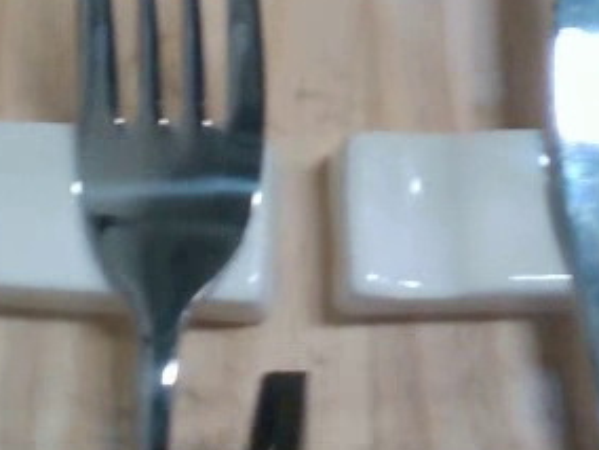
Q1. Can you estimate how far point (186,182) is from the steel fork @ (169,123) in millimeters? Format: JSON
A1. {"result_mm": 12}

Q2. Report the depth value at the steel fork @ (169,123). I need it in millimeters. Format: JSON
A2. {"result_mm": 219}

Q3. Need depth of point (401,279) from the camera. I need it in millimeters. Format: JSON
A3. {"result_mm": 219}

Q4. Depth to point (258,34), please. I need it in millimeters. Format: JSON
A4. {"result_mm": 222}

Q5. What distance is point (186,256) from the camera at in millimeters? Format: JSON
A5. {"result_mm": 214}

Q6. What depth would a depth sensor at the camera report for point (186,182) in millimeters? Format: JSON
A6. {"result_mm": 215}

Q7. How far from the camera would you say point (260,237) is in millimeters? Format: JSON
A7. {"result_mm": 220}

